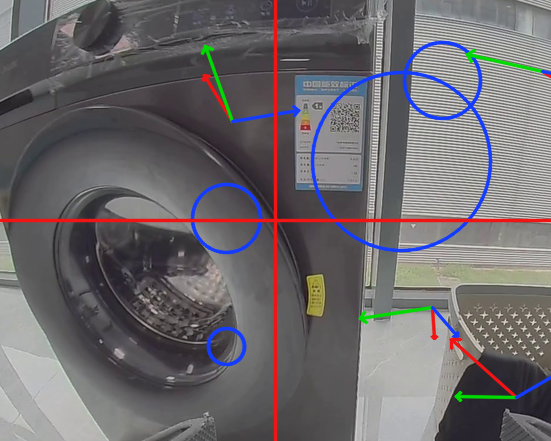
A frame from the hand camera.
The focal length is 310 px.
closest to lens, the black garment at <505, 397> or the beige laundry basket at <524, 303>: the black garment
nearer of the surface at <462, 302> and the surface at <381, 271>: the surface at <462, 302>
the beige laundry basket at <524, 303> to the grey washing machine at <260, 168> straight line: 65.4 cm
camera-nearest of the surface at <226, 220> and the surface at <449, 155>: the surface at <226, 220>
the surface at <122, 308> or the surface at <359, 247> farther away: the surface at <122, 308>
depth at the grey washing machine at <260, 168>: 31.2 cm
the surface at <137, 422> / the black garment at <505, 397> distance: 68.0 cm
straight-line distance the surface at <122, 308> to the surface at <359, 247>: 44.5 cm
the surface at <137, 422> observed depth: 53.2 cm
